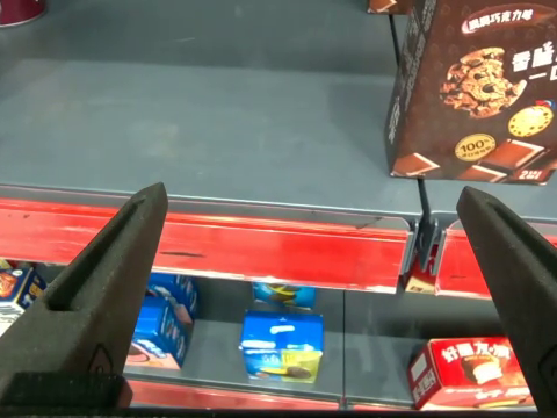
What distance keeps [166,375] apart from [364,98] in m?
0.486

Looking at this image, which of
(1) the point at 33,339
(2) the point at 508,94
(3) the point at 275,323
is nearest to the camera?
(1) the point at 33,339

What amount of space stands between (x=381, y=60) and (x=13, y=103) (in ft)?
0.939

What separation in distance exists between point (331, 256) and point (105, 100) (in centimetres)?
20.5

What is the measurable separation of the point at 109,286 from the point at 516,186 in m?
0.222

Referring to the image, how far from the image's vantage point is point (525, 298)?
3.48 inches

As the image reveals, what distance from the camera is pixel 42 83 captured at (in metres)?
0.303

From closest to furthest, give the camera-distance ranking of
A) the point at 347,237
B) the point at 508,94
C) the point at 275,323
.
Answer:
the point at 508,94 < the point at 347,237 < the point at 275,323

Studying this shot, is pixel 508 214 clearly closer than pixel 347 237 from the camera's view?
Yes

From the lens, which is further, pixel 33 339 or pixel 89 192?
pixel 89 192

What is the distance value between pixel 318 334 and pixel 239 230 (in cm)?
28.9

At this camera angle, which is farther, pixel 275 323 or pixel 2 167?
pixel 275 323

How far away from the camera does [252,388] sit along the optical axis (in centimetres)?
54.1

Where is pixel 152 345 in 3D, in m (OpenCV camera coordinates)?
(-0.164, 0.179, 0.499)

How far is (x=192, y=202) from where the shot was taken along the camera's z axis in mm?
219

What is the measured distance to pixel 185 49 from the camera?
329mm

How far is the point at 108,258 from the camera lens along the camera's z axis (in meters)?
0.090

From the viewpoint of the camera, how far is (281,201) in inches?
8.53

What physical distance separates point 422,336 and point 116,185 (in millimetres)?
525

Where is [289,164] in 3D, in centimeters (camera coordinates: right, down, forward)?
(0.7, -2.8, 23.5)

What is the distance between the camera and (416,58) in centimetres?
17.6

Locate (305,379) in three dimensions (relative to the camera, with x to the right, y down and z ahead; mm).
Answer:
(39, 239, 530)

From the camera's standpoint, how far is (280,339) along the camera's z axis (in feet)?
1.493
